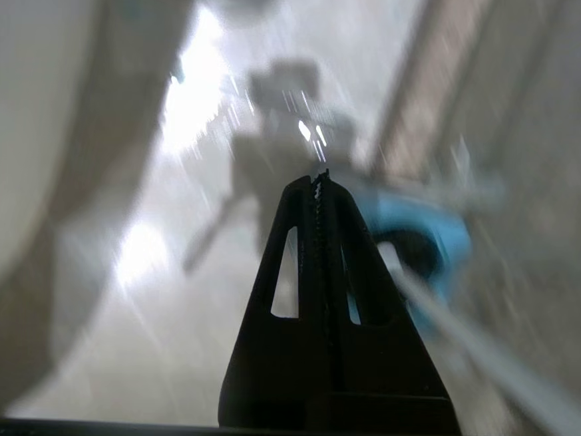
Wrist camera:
Let me know the depth of the spot at pixel [432, 59].
A. 26 cm
B. 46 cm
C. 79 cm

B

Let me know the depth of the spot at pixel [31, 148].
A. 41 cm
B. 151 cm
C. 79 cm
D. 21 cm

A

Let me know the depth of the spot at pixel [52, 73].
A. 40 cm
B. 87 cm
C. 18 cm

A

Let me know the depth of the spot at pixel [553, 226].
A. 53 cm
B. 16 cm
C. 29 cm

A

Let me know the depth of the spot at pixel [257, 14].
A. 91 cm
B. 42 cm

B

Let me know the depth of the spot at pixel [488, 12].
A. 45 cm
B. 17 cm
C. 10 cm
D. 27 cm

A

